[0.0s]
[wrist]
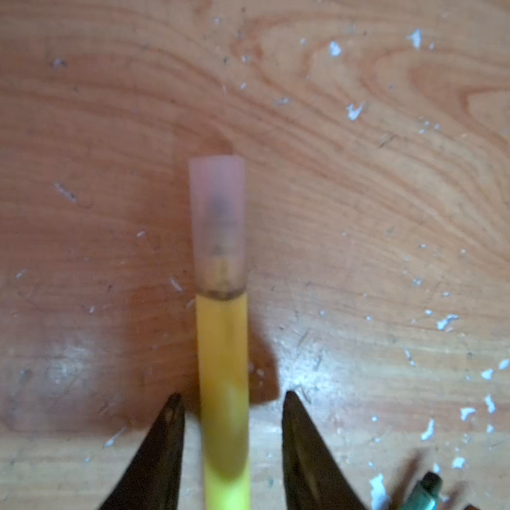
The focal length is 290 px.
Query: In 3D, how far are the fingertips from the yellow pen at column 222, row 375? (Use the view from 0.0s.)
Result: Measured at the fingertips, my distance to the yellow pen at column 222, row 375 is 17 millimeters.
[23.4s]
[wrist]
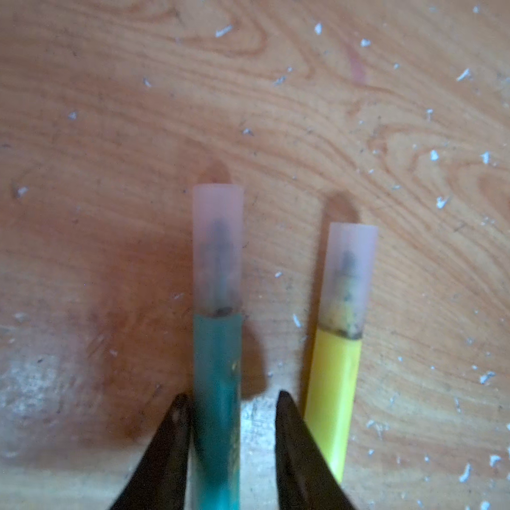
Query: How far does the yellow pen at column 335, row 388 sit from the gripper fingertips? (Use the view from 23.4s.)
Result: From the end effector fingertips to the yellow pen at column 335, row 388 it is 38 millimeters.
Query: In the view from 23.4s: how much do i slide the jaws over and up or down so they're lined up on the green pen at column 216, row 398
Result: Depth aside, aligning with the green pen at column 216, row 398 needs a move of 2 millimeters left and 11 millimeters up.
